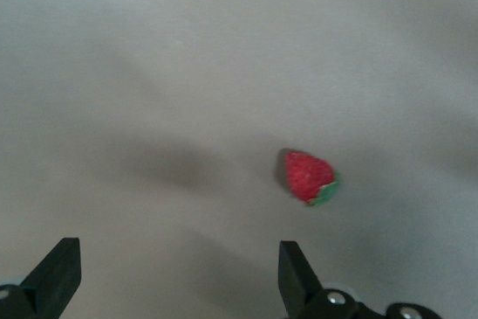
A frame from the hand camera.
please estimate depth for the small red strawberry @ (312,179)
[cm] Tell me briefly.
Close to 21.3 cm.
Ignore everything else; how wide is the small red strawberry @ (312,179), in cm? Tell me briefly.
Approximately 3.6 cm.
